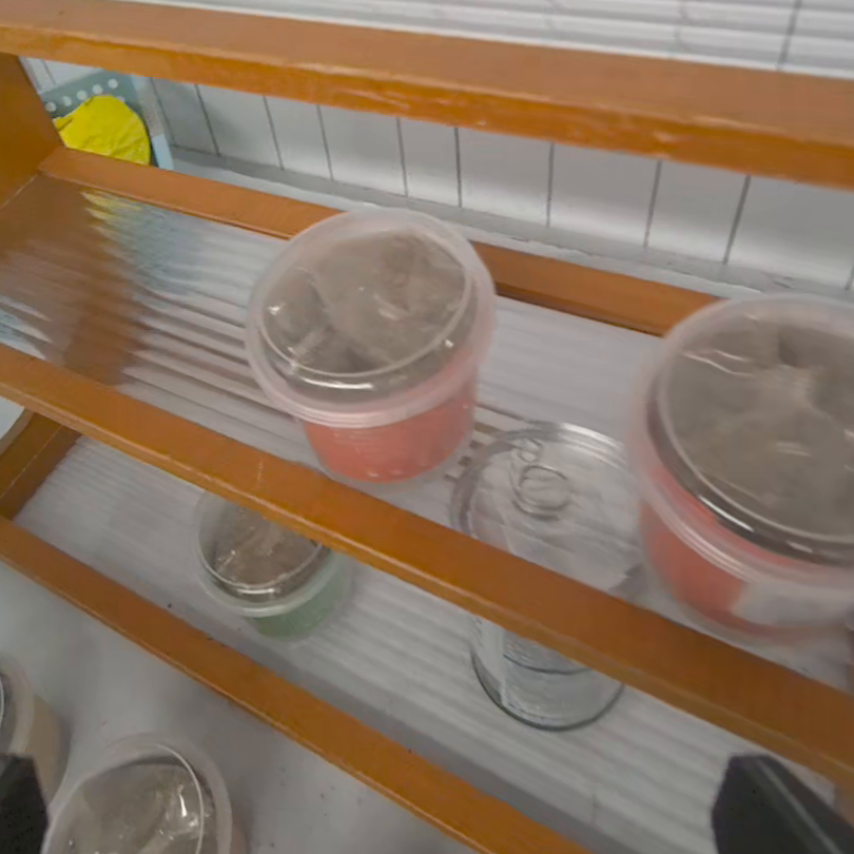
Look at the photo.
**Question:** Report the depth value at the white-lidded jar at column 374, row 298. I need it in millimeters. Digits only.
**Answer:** 224

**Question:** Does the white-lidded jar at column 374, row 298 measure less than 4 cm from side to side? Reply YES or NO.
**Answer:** NO

